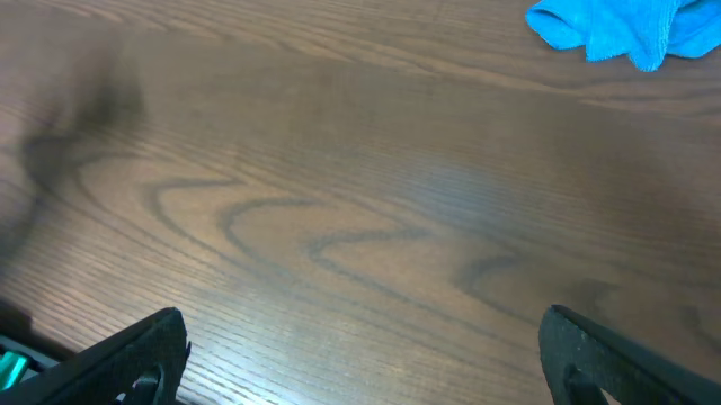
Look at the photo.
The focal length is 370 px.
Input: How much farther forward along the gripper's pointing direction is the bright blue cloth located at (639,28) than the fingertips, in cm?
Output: Something like 32.8 cm.
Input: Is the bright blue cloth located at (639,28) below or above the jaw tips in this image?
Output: The bright blue cloth located at (639,28) appears above the jaw tips in the image.
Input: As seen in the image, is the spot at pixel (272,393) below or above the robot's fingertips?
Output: In the image, the spot at pixel (272,393) is below the robot's fingertips.
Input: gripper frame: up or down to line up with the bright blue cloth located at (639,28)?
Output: Move up.
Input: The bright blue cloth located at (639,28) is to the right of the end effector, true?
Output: Yes
